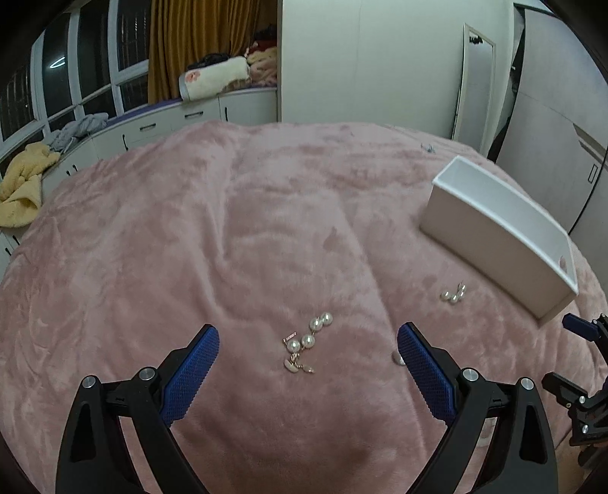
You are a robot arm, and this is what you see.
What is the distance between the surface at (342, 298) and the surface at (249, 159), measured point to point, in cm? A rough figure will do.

Approximately 36 centimeters.

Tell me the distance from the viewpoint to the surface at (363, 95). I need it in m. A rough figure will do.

Approximately 1.04 meters.

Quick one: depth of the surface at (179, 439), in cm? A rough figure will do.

Approximately 12 centimeters.

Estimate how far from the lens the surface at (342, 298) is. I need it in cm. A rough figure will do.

Approximately 24 centimeters.

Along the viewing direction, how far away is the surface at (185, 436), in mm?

Approximately 129 millimeters.

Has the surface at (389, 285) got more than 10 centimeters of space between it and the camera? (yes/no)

Yes.

